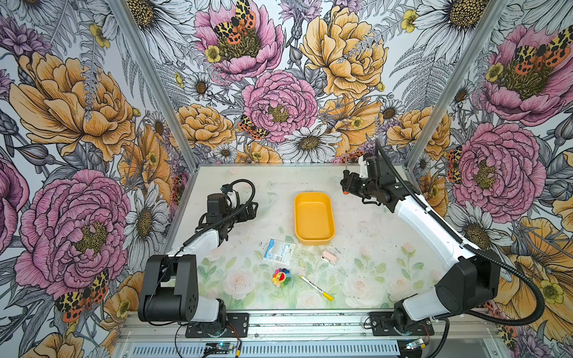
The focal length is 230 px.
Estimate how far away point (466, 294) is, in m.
0.425
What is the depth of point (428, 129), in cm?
108.3
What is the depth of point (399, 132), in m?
1.132
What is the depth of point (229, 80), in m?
0.926
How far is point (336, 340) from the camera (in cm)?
73.5
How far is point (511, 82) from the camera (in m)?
0.699
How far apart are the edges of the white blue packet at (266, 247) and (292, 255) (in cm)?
10.9
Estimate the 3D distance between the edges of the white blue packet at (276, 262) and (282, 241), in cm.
8.7
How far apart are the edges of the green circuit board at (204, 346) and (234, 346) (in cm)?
10.3
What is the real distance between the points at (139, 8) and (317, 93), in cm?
67.8
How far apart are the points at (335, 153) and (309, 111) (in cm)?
29.3
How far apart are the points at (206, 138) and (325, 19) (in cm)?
74.4
